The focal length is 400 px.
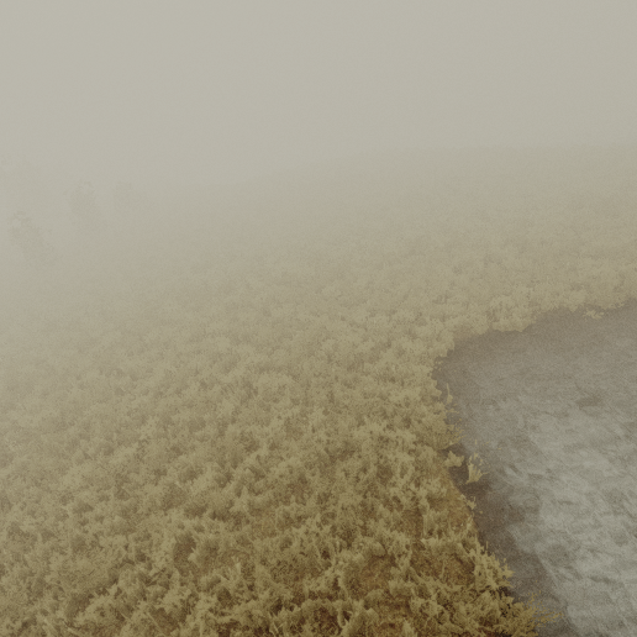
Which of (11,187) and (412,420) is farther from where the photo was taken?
(11,187)

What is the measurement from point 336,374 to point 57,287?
1704cm

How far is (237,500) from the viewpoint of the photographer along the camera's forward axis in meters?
6.45

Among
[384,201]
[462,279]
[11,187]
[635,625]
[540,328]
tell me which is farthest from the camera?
[11,187]

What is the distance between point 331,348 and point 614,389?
5.81 meters

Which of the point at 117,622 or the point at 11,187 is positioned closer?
the point at 117,622

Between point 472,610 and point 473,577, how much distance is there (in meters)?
0.69

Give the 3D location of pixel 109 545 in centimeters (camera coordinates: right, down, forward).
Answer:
(-344, 370, 635)

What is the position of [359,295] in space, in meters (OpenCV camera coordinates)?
(1.26, -0.73, 12.46)

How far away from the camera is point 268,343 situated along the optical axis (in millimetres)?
11388

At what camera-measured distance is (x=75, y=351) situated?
12200 mm

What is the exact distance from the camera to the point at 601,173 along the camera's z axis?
2075cm

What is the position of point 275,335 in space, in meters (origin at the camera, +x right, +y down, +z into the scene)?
(-1.24, 0.46, 11.18)

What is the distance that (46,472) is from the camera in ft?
24.9

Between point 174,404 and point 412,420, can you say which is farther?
point 174,404

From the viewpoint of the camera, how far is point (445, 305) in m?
11.1

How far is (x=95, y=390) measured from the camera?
410 inches

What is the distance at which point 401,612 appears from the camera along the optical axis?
517 centimetres

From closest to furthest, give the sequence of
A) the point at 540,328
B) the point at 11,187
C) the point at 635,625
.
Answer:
1. the point at 635,625
2. the point at 540,328
3. the point at 11,187

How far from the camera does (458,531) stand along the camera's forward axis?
5992 millimetres
